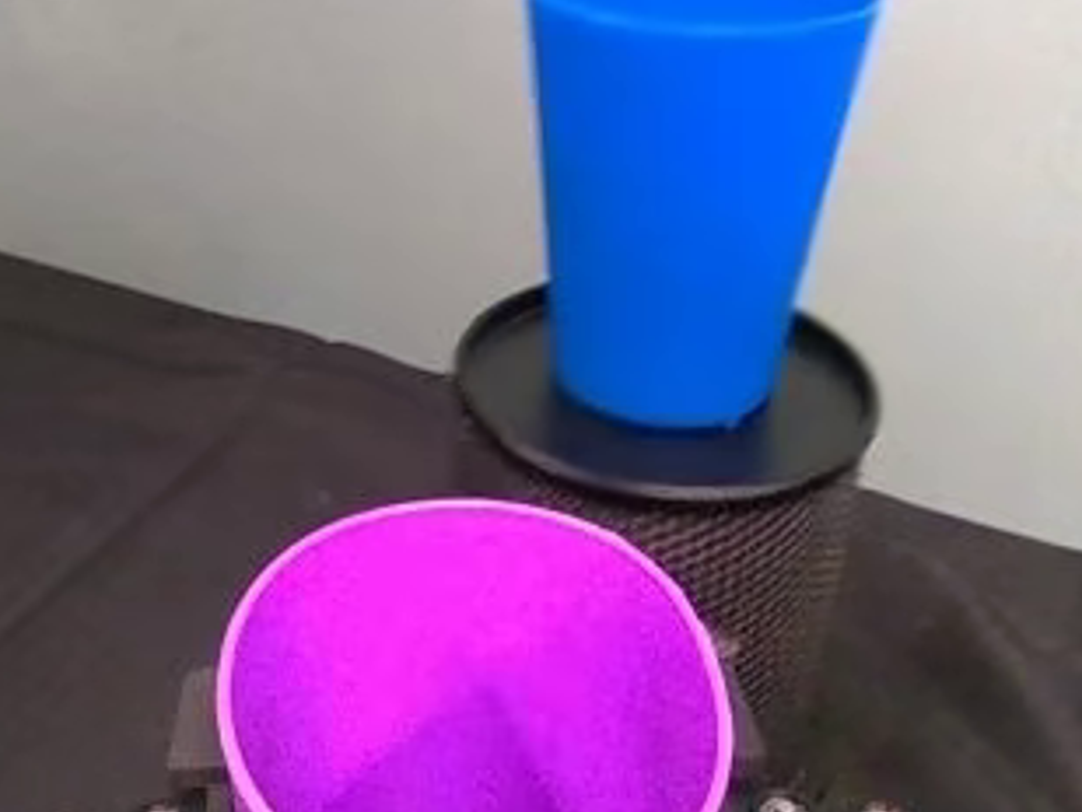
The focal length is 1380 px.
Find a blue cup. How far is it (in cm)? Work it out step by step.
Location: (691, 64)
Edges: (544, 185), (824, 185)
Size in pixels = 824 - 544 = 280 px
Actual size ≈ 4.9 cm
Distance = focal length * actual size / size in pixels = 1380 * 4.9 / 280 = 24.2 cm
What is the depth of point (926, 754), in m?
0.32
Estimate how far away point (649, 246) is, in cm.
24.4
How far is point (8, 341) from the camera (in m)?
0.48
